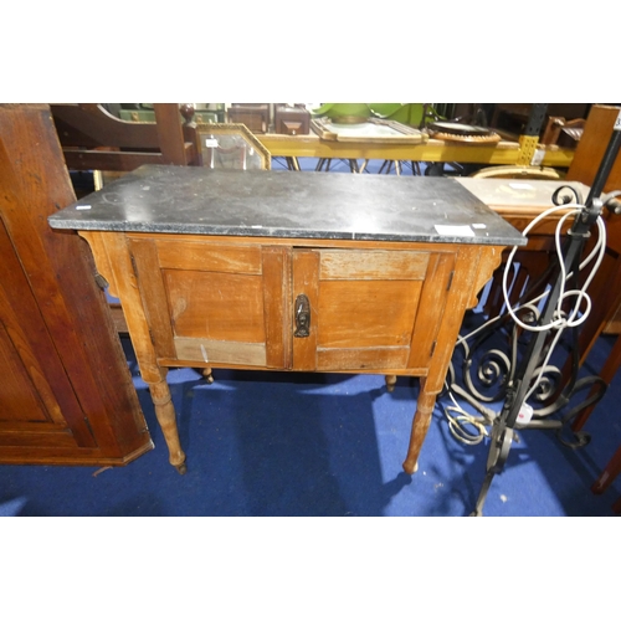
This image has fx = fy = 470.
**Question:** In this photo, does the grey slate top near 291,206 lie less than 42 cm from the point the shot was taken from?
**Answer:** No

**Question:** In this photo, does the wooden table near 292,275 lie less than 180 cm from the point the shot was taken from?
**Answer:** Yes

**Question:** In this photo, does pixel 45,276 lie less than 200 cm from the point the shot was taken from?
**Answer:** Yes

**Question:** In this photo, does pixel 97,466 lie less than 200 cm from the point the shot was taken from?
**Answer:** Yes

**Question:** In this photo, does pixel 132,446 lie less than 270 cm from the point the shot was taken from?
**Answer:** Yes

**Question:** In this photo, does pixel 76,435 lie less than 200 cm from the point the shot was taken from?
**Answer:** Yes

